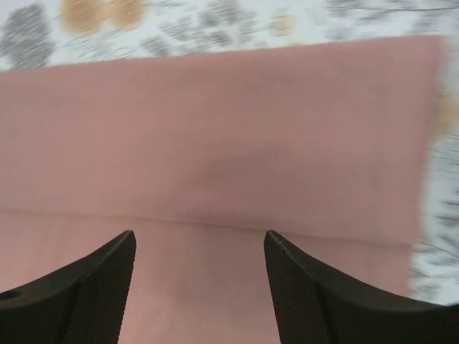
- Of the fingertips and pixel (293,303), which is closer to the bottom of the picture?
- pixel (293,303)
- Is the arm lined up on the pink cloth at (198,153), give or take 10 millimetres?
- no
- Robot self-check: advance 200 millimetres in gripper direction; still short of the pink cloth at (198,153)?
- no
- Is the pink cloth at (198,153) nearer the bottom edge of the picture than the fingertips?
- no
